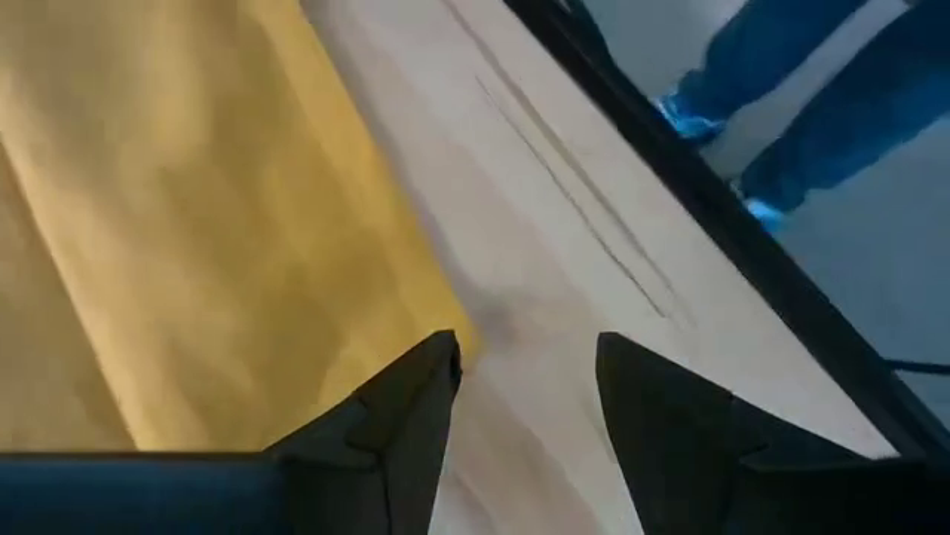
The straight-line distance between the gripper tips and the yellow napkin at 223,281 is 11.1cm.
